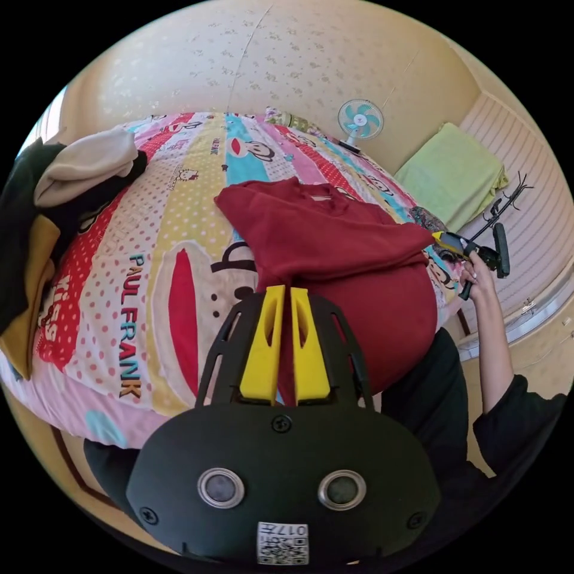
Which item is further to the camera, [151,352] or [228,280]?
[228,280]

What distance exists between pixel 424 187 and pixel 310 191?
2.35m

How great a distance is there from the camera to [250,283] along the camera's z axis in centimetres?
23.7

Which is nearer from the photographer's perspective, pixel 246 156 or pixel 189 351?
pixel 189 351

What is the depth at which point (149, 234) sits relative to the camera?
0.720 feet

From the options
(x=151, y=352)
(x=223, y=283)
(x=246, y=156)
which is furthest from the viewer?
(x=246, y=156)

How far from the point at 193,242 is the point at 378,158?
8.366 feet

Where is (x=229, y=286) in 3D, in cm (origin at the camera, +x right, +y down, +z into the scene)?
(-8.3, -1.0, 22.1)

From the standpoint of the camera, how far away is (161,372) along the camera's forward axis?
14.3 cm

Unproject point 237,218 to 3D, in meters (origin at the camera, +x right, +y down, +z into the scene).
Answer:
(-0.092, -0.129, 0.266)

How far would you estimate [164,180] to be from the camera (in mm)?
287

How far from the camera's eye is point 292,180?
0.40m

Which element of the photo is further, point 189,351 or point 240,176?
point 240,176

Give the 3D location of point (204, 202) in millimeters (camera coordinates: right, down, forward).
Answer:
(-176, -187, 290)

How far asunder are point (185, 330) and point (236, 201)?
0.23 meters

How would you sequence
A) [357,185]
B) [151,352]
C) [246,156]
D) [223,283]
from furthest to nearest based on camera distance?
[357,185]
[246,156]
[223,283]
[151,352]

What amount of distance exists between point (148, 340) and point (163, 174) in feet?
1.39

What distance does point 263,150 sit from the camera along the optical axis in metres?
0.53

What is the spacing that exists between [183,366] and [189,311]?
2.60 inches

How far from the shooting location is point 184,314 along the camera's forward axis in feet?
0.59

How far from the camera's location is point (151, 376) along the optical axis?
135 mm

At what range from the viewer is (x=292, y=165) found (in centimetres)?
53.5

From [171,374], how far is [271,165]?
627 mm
